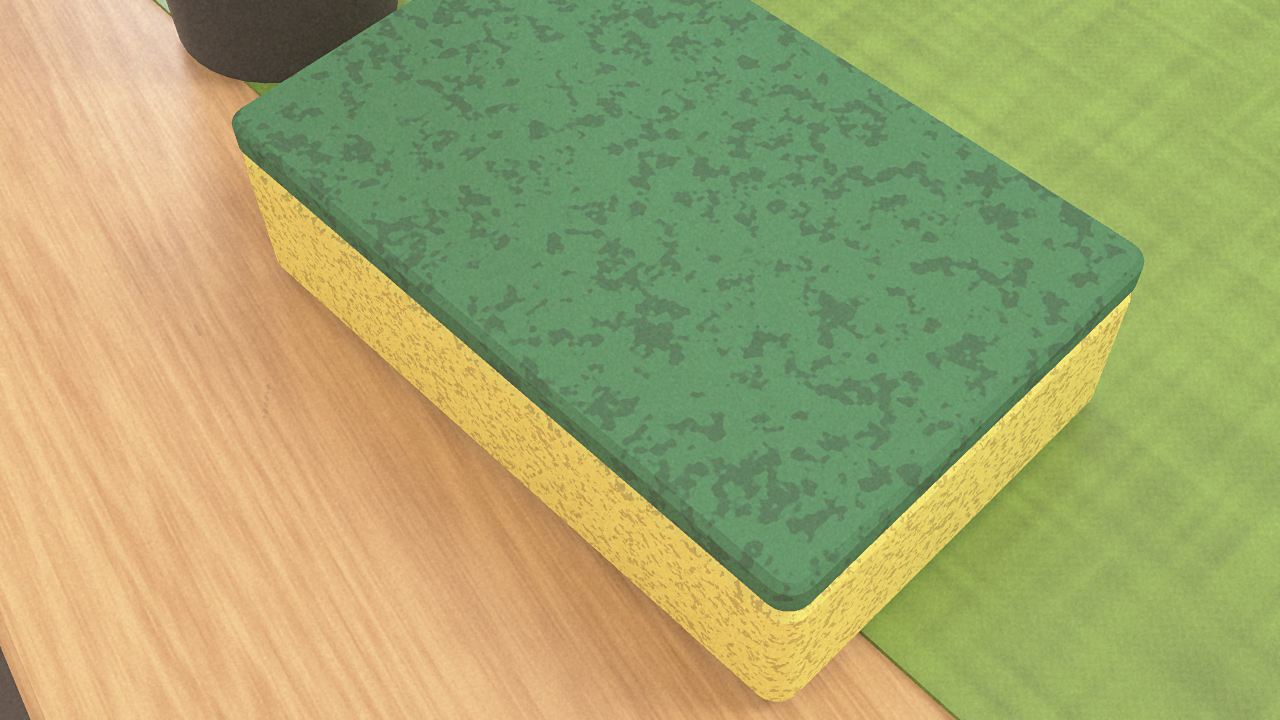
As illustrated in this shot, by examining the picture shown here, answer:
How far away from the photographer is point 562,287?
19.2 centimetres

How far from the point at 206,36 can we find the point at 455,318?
96 millimetres

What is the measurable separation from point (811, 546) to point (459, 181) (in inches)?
2.79

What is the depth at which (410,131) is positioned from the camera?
0.208m

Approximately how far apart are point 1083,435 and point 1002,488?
0.015 metres

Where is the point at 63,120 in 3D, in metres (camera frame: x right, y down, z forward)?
(-0.098, -0.041, 0.258)

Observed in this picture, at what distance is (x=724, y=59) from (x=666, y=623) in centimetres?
8.0

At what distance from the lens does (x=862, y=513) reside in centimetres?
17.2

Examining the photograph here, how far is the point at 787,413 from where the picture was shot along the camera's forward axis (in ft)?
0.591

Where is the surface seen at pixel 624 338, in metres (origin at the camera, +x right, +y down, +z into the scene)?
(-0.002, -0.003, 0.187)

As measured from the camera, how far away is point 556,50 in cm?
21.7

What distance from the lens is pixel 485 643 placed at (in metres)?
0.200

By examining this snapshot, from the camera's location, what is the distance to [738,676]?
0.193m

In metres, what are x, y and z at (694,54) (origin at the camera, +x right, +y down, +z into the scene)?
(0.008, -0.044, 0.216)

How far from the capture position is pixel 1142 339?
225mm

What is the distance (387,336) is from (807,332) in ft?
0.208

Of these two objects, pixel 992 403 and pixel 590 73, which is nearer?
pixel 992 403

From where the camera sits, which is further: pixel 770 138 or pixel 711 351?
pixel 770 138

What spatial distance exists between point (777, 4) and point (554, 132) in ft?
0.258

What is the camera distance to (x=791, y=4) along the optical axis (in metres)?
0.270
